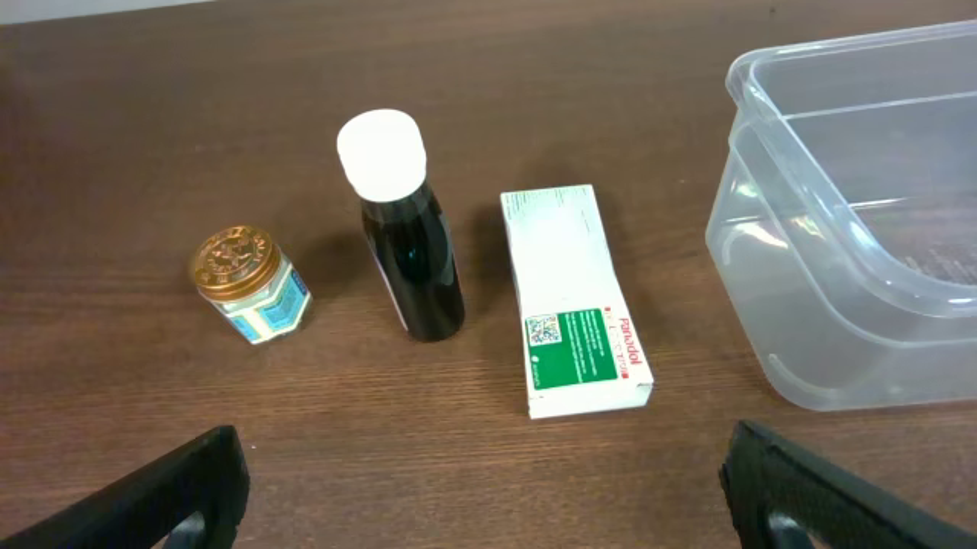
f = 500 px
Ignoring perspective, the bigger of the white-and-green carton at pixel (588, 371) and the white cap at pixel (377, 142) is the white-and-green carton.
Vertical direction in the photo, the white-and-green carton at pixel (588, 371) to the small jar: up.
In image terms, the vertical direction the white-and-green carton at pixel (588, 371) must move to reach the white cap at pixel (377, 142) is up.
